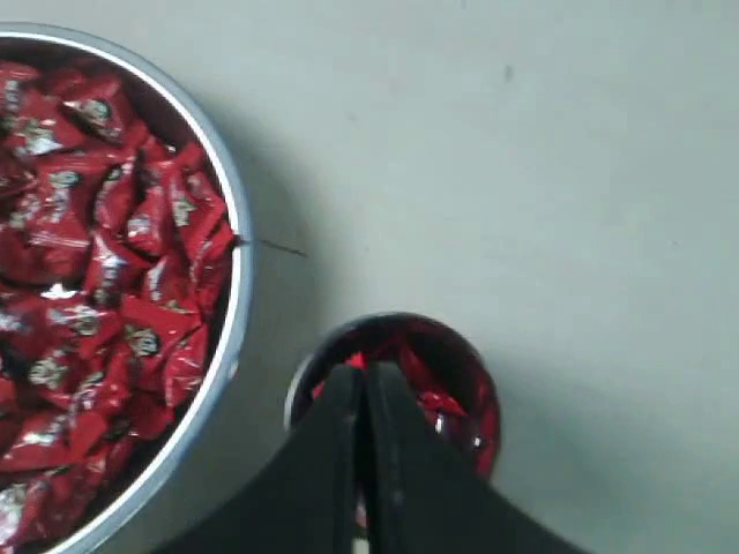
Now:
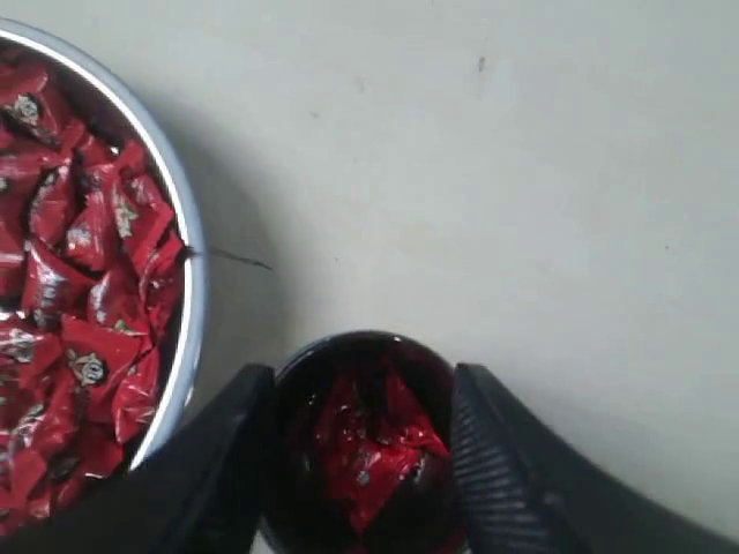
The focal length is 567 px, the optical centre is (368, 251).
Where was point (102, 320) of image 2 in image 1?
[156, 299]
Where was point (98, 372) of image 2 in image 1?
[152, 345]
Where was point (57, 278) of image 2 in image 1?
[118, 261]
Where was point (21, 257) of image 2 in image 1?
[87, 243]
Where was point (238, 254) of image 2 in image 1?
[277, 246]
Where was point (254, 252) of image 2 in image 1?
[292, 245]
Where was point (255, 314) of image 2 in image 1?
[291, 301]
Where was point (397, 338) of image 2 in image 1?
[423, 318]
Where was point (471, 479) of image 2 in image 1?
on the gripper
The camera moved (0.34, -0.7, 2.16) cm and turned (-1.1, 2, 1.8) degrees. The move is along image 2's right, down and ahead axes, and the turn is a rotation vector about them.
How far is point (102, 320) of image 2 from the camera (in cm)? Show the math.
Same point in image 1: (156, 299)
Lens distortion: small
Corrected for the turn = (156, 299) rotated by (1.1, -2, -1.8) degrees = (135, 296)
Disparity in x = 135 - 102 = 33 px
Pixels from centre = 135 - 368 = -233 px
Depth = (focal length * move right - pixels from centre * move ahead) / disparity = (567 * 0.34 - (-233) * 2.16) / 33 = (192.78 - (-503.28)) / 33 = 696.06 / 33 = 21.1 cm
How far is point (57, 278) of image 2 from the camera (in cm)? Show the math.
Same point in image 1: (118, 261)
Lens distortion: small
Corrected for the turn = (118, 261) rotated by (1.1, -2, -1.8) degrees = (94, 258)
Disparity in x = 94 - 57 = 37 px
Pixels from centre = 94 - 368 = -274 px
Depth = (focal length * move right - pixels from centre * move ahead) / disparity = (567 * 0.34 - (-274) * 2.16) / 37 = (192.78 - (-591.84)) / 37 = 784.62 / 37 = 21.2 cm
